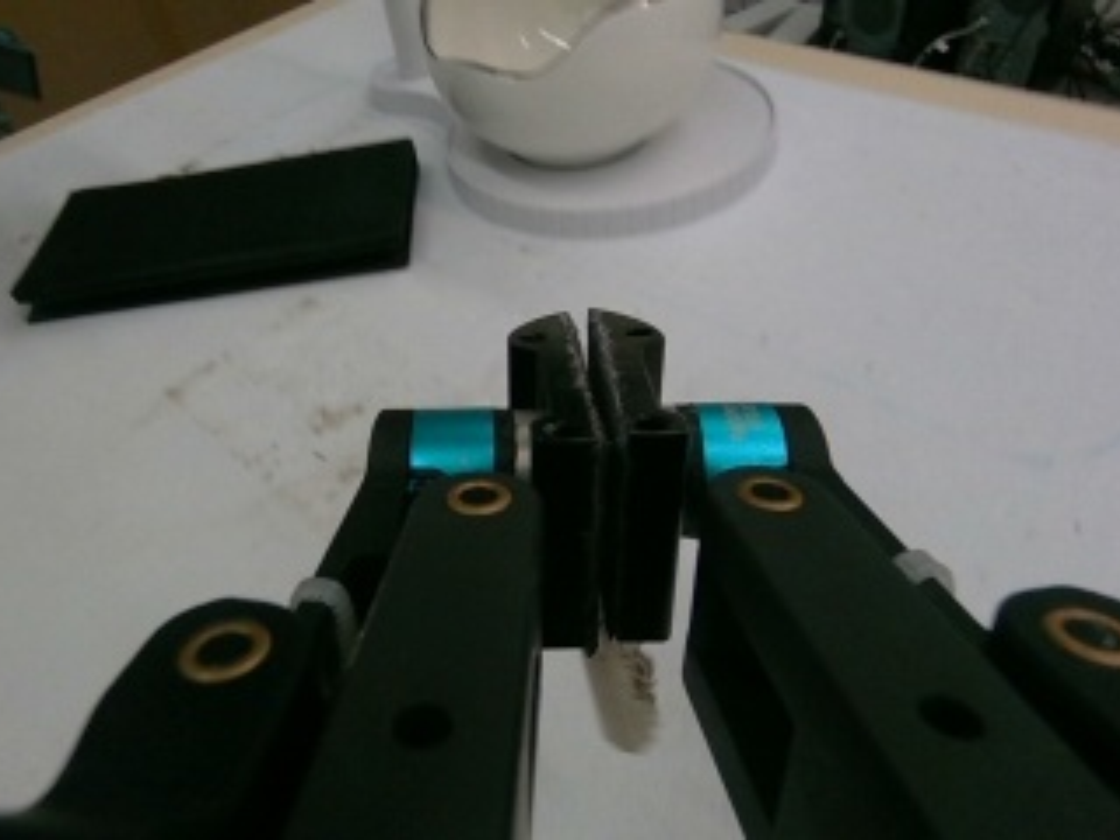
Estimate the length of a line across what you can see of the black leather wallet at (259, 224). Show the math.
Physical span ≈ 18.7 cm
Endpoints: (34, 258), (415, 201)
Span in pixels = √((415 - 34)² + (258 - 201)²) = 385 px
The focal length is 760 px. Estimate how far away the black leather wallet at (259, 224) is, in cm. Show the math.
Depth = focal length · physical span / span in pixels = 760 · 18.7 / 385 = 36.9 cm
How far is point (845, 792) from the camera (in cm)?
5.2
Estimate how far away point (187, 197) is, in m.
0.384
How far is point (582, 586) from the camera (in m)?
0.091
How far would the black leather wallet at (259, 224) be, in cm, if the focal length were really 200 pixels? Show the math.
Depth = focal length · physical span / span in pixels = 200 · 18.7 / 385 = 9.7 cm
